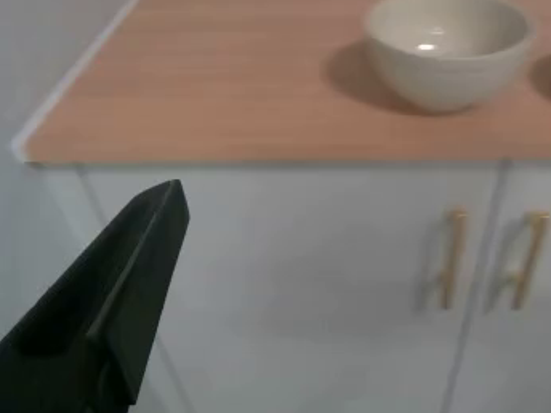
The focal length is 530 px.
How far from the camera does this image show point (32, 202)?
44.4 centimetres

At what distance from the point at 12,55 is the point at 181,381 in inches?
19.96

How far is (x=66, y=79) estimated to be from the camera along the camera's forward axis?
1.623 ft

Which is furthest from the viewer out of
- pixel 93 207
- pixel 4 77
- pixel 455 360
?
pixel 455 360

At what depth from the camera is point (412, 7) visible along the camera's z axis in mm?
495

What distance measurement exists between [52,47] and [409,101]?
30.8 centimetres

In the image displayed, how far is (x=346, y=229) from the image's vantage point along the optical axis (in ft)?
1.653

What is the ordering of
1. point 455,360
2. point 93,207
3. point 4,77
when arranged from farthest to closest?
point 455,360, point 93,207, point 4,77

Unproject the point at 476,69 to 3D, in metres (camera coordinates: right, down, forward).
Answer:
(0.158, -0.108, 0.394)

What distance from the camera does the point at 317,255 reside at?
21.00 inches

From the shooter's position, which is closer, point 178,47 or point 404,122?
point 404,122

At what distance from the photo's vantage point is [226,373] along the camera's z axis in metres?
0.738

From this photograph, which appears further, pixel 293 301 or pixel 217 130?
pixel 293 301

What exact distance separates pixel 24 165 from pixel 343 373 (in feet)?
1.580

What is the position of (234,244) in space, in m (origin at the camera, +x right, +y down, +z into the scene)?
(-0.039, 0.038, 0.531)

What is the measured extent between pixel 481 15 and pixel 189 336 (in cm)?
49.6

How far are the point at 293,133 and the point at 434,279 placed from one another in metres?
0.235

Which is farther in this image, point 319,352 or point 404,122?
point 319,352

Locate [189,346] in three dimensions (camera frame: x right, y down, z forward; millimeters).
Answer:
(-107, 180, 683)

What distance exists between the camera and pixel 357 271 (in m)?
0.547

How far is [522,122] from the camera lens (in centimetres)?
42.4

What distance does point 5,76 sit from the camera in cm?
41.4

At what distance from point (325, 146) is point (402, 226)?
0.419ft
